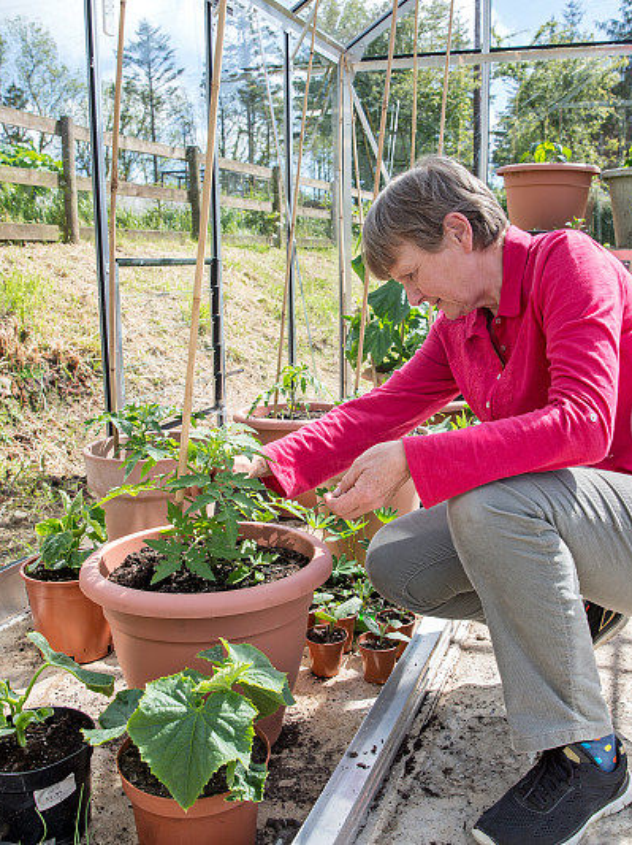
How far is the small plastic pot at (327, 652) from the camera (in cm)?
189.0
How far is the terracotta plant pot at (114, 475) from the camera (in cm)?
220.5
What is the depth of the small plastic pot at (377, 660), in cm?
187.4
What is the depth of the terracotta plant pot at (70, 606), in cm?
194.0
